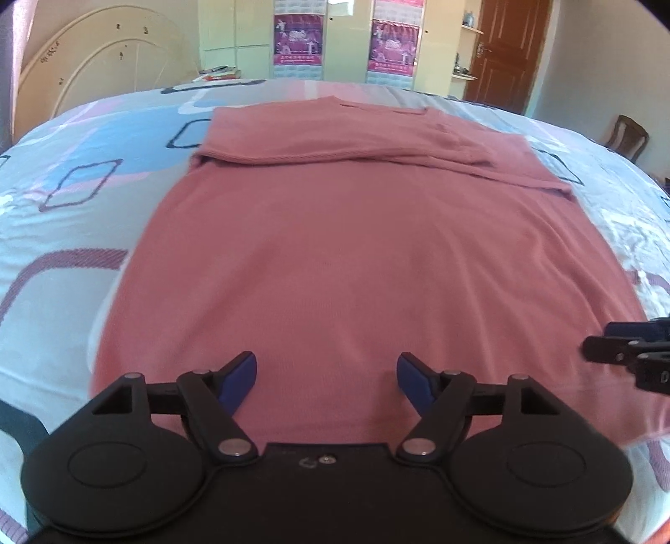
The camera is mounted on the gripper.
> Estimate depth: the pink long-sleeved sweater at (335, 250).
About 8.6 inches
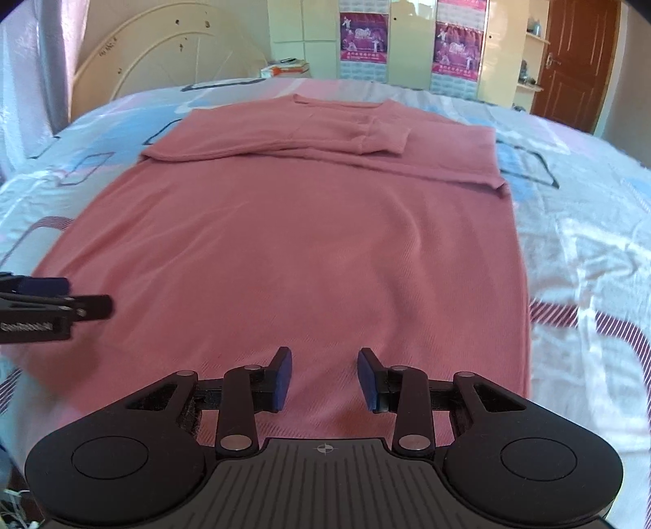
> Estimate depth: the point at (319, 55).
About 80.2 inches
